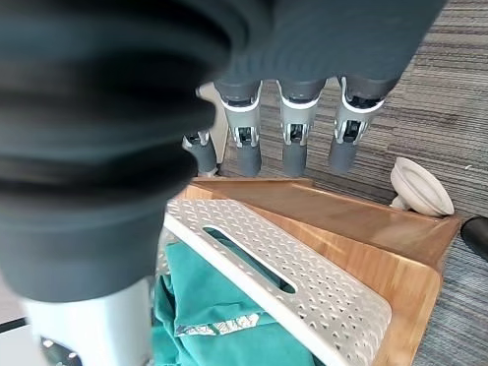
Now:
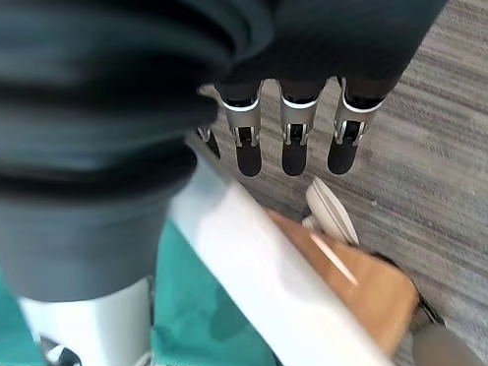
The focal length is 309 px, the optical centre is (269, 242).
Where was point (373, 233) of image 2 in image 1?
[472, 198]
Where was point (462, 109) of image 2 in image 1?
out of view
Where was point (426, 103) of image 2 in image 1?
out of view
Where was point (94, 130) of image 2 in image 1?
on the gripper
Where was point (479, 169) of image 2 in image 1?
out of view
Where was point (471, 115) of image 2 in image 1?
out of view
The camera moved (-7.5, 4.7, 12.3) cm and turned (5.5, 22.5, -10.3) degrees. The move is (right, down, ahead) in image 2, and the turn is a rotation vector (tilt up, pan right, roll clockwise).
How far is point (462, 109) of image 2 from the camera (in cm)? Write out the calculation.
In image 1: out of view, so can't triangulate
Depth by eye ≈ 63.8 cm
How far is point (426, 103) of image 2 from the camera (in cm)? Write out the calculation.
In image 1: out of view, so can't triangulate
Depth by eye ≈ 65.4 cm
